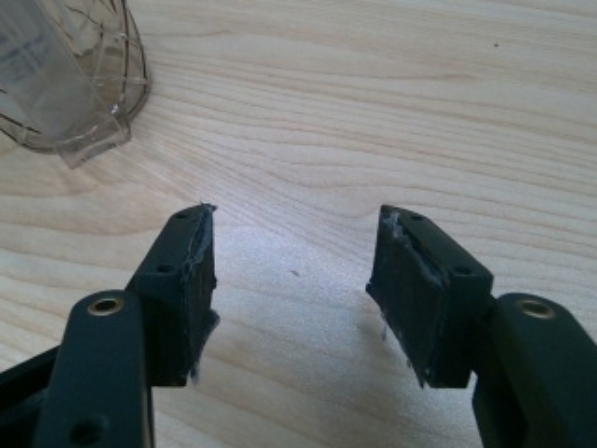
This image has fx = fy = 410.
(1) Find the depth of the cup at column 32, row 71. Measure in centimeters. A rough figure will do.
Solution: about 12 cm
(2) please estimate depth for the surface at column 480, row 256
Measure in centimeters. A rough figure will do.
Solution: about 13 cm
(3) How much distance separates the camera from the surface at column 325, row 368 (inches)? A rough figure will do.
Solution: about 4 in
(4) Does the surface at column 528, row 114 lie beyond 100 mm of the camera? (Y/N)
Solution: Y
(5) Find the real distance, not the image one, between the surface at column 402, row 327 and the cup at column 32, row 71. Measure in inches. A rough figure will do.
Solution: about 5 in
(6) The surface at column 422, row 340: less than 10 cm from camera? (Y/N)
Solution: Y
